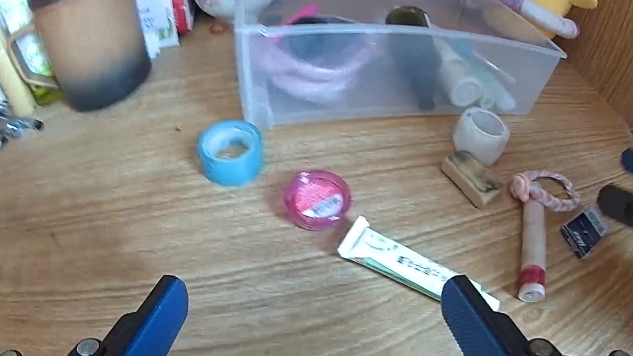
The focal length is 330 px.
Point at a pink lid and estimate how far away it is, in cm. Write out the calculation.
Location: (316, 198)
Edges: (283, 200), (351, 200)
Size in pixels = 351 − 283 = 68 px
Real size ≈ 3.5 cm
Distance = focal length × real size / size in pixels = 330 × 3.5 / 68 = 17.0 cm
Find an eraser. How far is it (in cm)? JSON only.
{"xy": [461, 167], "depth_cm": 19.3}
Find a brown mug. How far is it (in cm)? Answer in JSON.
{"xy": [85, 21], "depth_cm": 16.7}
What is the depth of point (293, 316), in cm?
14.3
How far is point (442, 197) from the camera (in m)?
0.191
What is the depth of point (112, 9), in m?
0.178
